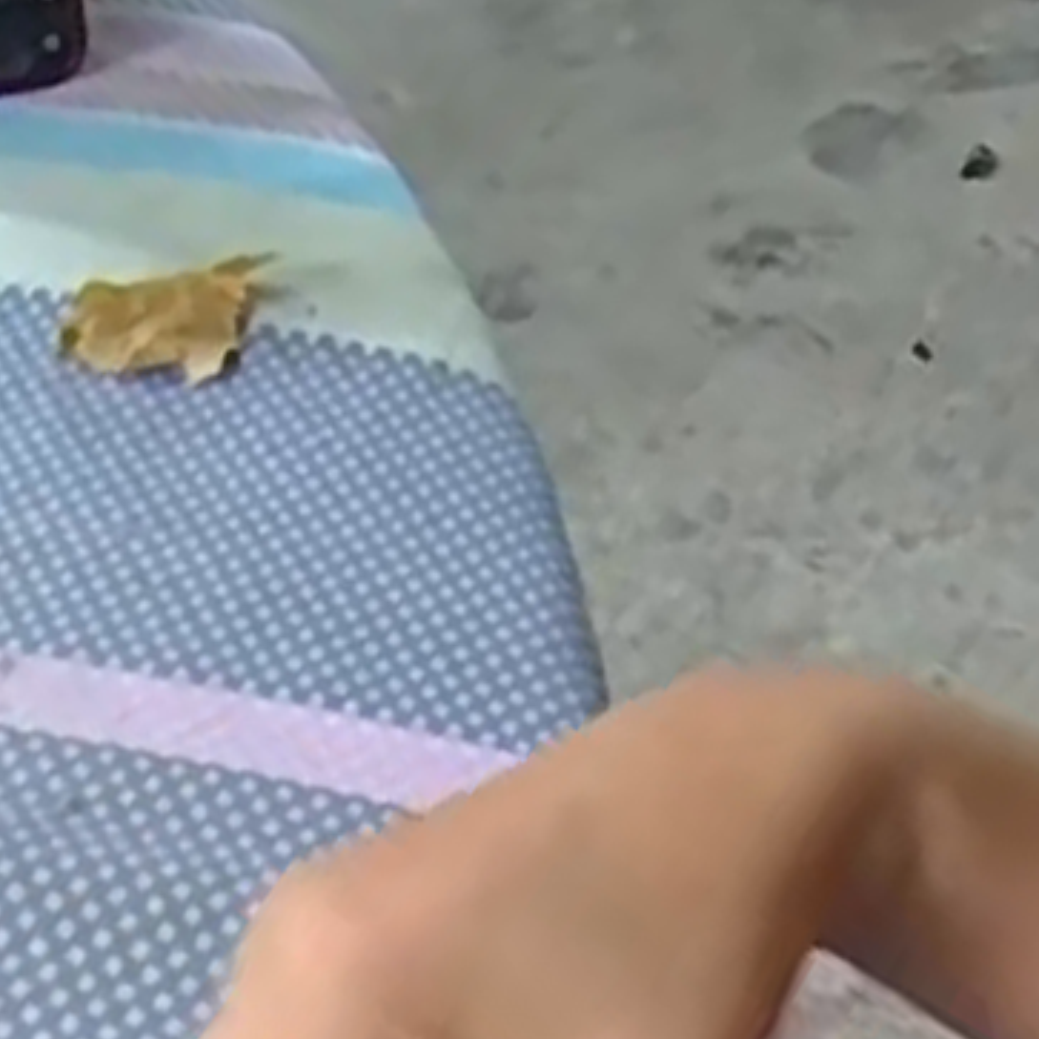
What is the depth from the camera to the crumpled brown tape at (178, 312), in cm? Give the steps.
Edge pixels: (59, 344), (255, 311)
Actual span parallel to the image plane ≈ 4.4 cm
Span in pixels = sqrt((255 - 59)^2 + (344 - 311)^2) = 199 px
Focal length ≈ 2130 px
Depth = focal length * actual span / span in pixels = 2130 * 4.4 / 199 = 47.1 cm
